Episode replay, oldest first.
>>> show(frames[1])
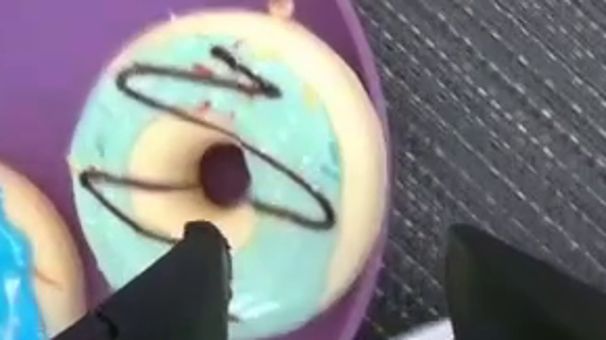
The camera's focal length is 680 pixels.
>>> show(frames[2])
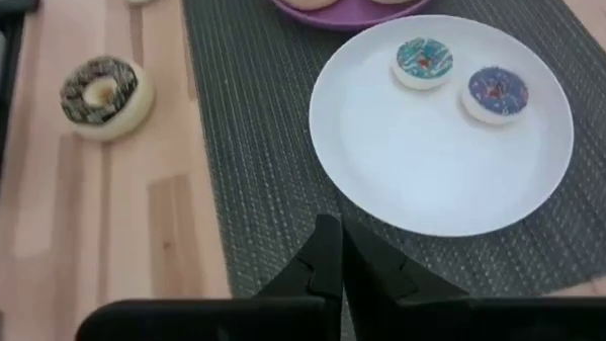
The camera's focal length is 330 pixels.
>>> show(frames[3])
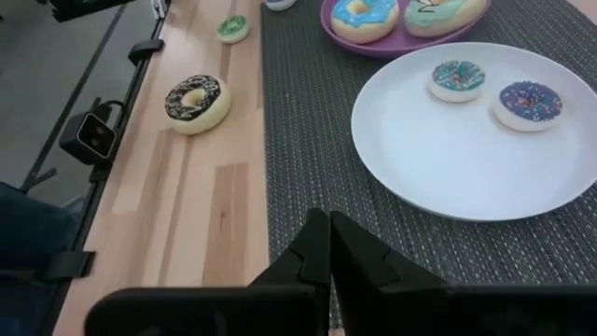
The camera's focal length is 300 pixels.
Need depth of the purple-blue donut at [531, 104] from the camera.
25.6 centimetres

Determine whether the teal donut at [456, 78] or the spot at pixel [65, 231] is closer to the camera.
the teal donut at [456, 78]

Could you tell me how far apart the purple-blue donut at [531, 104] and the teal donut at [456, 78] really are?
6.6 centimetres

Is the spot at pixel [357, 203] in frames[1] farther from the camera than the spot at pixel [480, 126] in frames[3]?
nope

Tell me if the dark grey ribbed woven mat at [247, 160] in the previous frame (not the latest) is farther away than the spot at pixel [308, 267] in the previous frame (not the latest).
yep

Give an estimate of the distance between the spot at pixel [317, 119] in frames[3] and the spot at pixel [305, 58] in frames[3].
11.0 centimetres

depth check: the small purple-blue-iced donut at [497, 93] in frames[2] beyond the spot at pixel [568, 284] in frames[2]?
yep

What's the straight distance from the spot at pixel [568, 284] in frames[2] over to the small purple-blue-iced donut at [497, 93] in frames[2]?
14.6 centimetres

